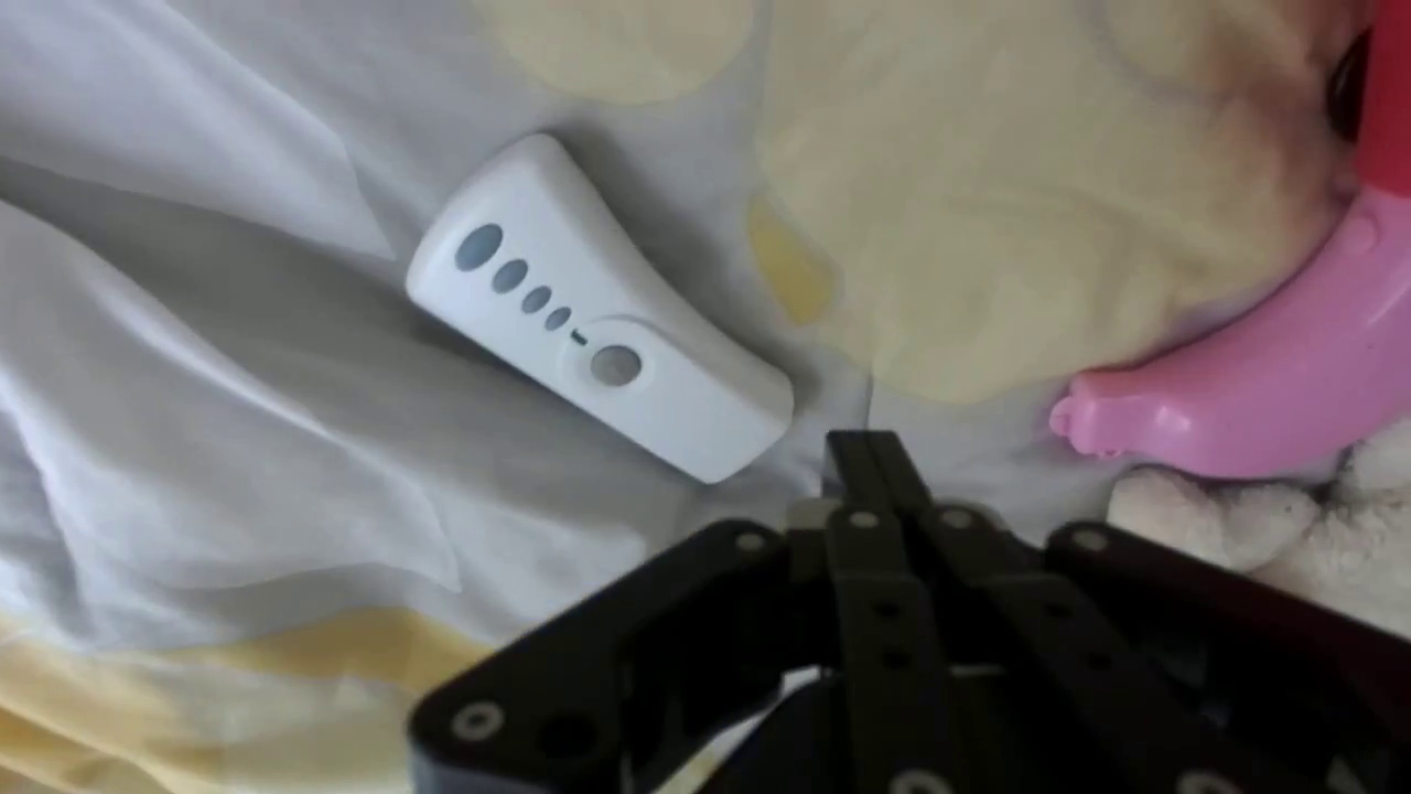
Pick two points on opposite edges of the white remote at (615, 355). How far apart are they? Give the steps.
Actual size ≈ 12.8 cm
Edges: (457, 193), (730, 473)
Apparent size = √((730 - 457)² + (473 - 193)²) = 391 px
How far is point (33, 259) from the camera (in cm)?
20.2
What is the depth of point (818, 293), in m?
0.27
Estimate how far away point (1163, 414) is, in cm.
27.4
